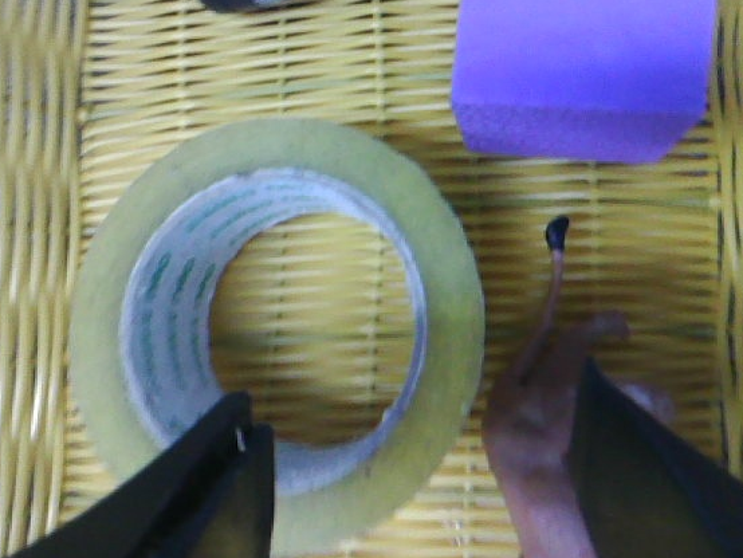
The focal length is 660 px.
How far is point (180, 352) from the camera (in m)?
0.200
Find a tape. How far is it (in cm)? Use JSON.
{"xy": [243, 177], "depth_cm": 18.0}
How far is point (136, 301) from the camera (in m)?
0.178
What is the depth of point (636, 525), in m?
0.089
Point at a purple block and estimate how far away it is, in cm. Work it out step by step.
Pixel: (586, 43)
Endpoints: (456, 43), (710, 57)
Span in pixels = √((710 − 456)² + (57 − 43)²) = 254 px
Physical span ≈ 6.0 cm
Distance = focal length × physical span ÷ span in pixels = 660 × 6.0 ÷ 254 = 15.6 cm
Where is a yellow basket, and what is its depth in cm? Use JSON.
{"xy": [106, 69], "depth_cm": 24.1}
